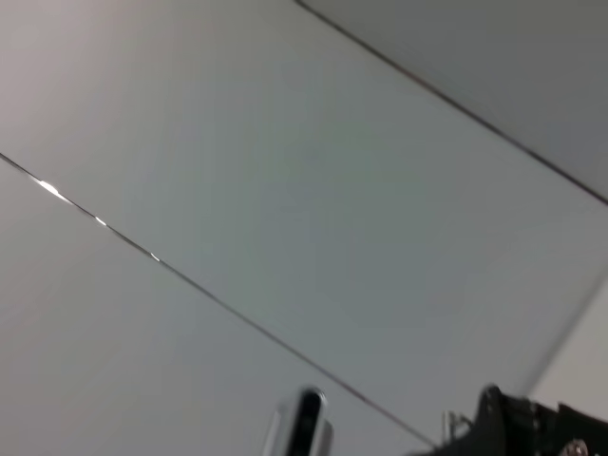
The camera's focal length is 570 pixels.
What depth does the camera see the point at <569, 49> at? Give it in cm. 63.8 cm
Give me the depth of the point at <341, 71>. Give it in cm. 78.8 cm
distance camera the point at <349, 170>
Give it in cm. 77.9 cm
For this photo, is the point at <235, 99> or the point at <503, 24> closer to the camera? The point at <503, 24>
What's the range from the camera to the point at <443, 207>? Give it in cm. 78.3 cm
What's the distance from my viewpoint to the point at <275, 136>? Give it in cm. 77.8 cm
